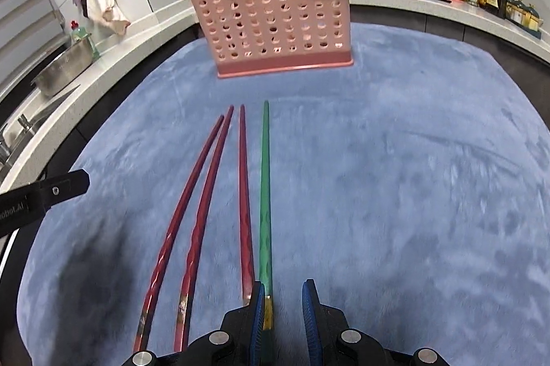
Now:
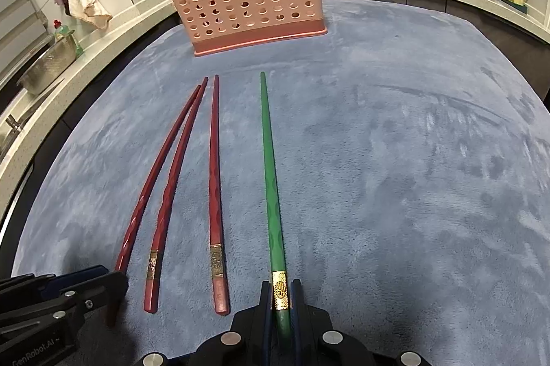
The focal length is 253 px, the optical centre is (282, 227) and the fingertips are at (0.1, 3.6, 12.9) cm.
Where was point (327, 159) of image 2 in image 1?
[358, 214]
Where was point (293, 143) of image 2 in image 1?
[325, 193]
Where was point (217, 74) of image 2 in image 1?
[243, 104]
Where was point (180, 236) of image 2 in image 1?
[211, 281]
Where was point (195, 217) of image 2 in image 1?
[227, 262]
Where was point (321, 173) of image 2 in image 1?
[352, 229]
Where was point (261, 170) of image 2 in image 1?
[293, 220]
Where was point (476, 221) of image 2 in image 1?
[489, 279]
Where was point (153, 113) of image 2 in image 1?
[177, 139]
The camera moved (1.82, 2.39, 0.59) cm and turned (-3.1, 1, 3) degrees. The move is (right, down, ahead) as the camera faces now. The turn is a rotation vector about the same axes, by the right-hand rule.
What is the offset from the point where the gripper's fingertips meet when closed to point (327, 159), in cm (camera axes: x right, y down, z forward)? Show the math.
In image 1: (358, 214)
Lens distortion: small
Corrected for the turn = (358, 214) rotated by (3.1, -1, -3) degrees = (352, 196)
Parallax in y = 196 - 159 = 37 px
Pixels from centre = 196 - 227 = -31 px
Depth = (focal length * move down - pixels from centre * move ahead) / parallax = (253 * 2.39 - (-31) * 0.59) / 37 = (604.67 - (-18.29)) / 37 = 622.96 / 37 = 16.8 cm
Right of the camera ≈ 3.1 cm
Down from the camera ≈ -4.7 cm
From the fingertips = (right, down, depth) - fingertips = (3.1, -4.7, 16.8) - (0.1, 3.6, 12.9) = (3.0, -8.3, 3.9) cm
Is that point where the fingertips would close? no
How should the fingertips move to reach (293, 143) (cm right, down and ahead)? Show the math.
In image 1: (325, 193)
Lens distortion: too large to triangulate
Depth ≈ 17.0 cm
Right of the camera ≈ 0.7 cm
Down from the camera ≈ -5.9 cm
From the fingertips = (right, down, depth) - fingertips = (0.7, -5.9, 17.0) - (0.1, 3.6, 12.9) = (0.6, -9.5, 4.1) cm
Is that point where the fingertips would close? no
